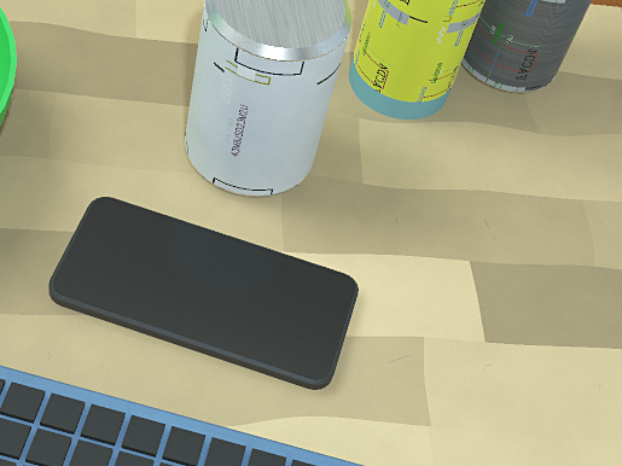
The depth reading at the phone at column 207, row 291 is 58.8 cm.
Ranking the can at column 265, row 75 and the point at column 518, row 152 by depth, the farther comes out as the point at column 518, row 152.
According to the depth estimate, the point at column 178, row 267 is 59.4 cm from the camera.
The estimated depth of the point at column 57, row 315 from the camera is 57.2 cm.
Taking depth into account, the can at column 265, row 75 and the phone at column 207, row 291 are 11.2 cm apart.
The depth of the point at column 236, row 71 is 57.2 cm.
